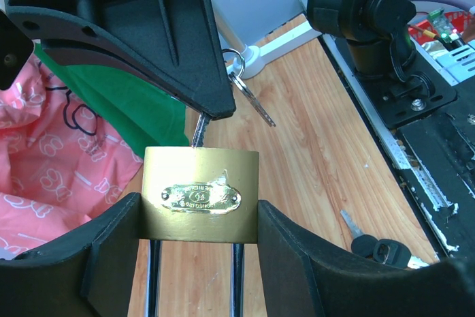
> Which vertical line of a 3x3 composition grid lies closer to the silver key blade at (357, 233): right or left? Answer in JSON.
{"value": "right"}
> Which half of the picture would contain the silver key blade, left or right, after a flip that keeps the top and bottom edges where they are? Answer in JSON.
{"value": "left"}
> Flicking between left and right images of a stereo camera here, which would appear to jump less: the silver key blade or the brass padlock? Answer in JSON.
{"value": "the silver key blade"}
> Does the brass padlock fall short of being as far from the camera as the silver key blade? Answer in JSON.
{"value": "yes"}
